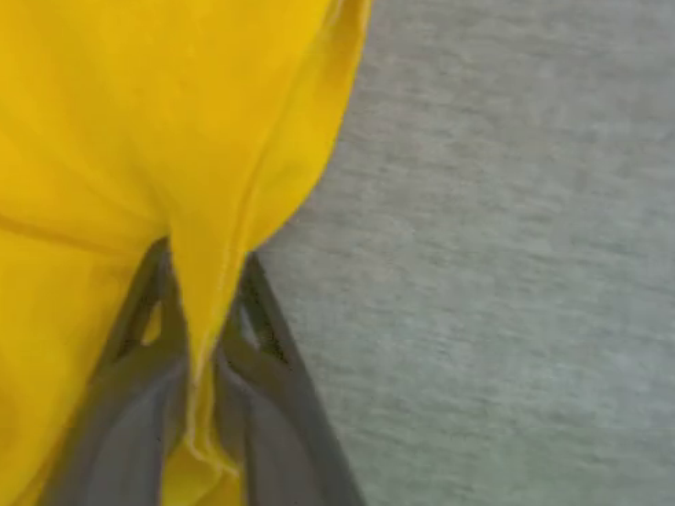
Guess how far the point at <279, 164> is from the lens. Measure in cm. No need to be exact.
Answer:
9 cm.
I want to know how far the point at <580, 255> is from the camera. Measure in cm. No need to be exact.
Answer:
10 cm.
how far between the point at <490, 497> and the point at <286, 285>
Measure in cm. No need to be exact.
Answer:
4 cm.
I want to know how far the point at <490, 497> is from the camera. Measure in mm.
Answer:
108 mm.
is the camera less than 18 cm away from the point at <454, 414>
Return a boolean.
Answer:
True
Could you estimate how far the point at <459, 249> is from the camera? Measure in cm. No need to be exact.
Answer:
10 cm.
